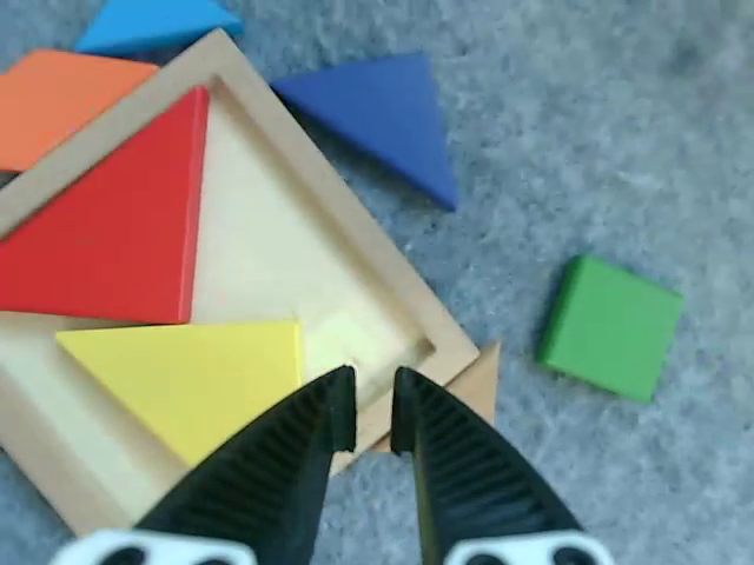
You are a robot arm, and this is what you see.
Q: What is the distance between the camera and the big red triangle near (108, 252)? In centimetres, please. Number only.
A: 14.8
Q: What is the distance between the camera and the yellow triangle near (194, 381)? In centimetres, please. Number only.
A: 14.9
Q: What is the distance between the camera and the green square near (608, 334)? In centimetres, please. Number only.
A: 15.9
Q: Does the green square near (608, 334) stretch wider than 2 cm?
A: yes
